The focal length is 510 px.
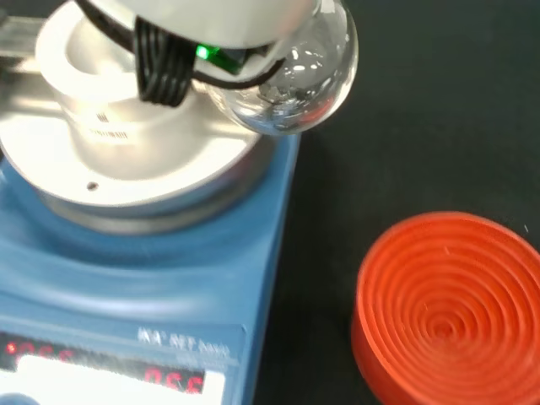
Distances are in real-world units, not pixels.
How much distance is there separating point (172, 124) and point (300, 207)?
4.44 inches

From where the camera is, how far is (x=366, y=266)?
0.814 ft

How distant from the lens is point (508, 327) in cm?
24.8

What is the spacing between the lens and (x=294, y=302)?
293 mm

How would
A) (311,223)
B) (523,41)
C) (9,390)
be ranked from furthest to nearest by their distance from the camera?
(523,41), (311,223), (9,390)

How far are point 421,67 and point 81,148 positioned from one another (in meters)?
0.254

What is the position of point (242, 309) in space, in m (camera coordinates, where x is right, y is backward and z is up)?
(-0.013, -0.230, -0.047)

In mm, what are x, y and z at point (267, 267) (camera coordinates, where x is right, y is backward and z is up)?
(-3, -240, -30)

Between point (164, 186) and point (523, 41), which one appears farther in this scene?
point (523, 41)

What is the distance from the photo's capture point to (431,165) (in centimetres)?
33.6

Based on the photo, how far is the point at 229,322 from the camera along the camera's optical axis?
0.228 metres

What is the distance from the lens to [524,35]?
39.2 cm

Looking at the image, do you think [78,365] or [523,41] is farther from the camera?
[523,41]

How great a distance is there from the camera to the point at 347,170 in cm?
33.7

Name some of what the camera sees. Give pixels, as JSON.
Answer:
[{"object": "clear round-bottom glass flask", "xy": [291, 80]}]

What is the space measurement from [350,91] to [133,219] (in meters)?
0.201

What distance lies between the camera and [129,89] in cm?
22.4

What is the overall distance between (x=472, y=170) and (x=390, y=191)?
0.181 ft
